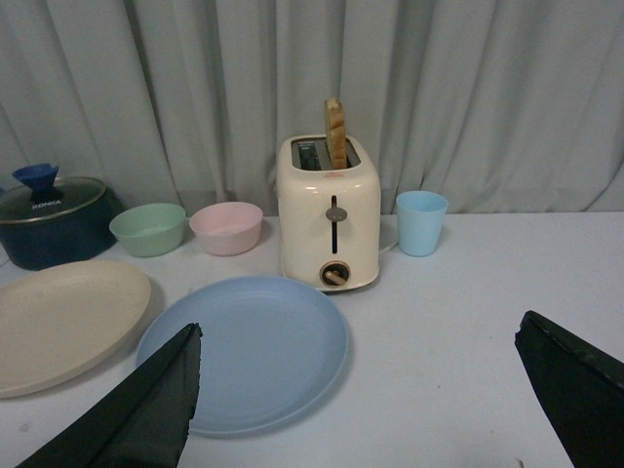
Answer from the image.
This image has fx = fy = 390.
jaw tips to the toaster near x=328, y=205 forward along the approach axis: 33.5 cm
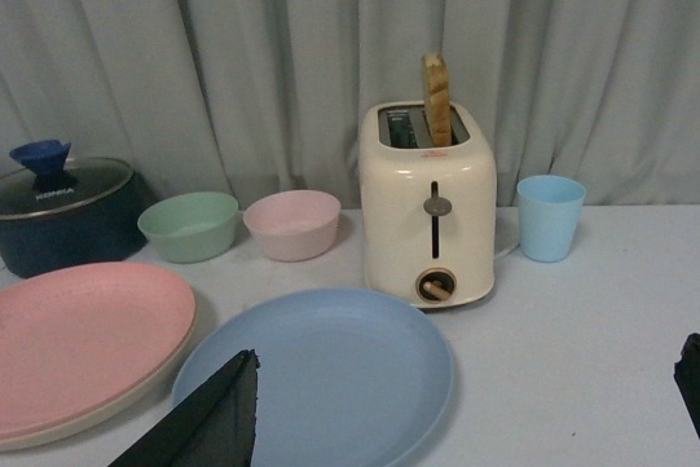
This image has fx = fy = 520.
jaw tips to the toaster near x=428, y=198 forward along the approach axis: 33.5 cm
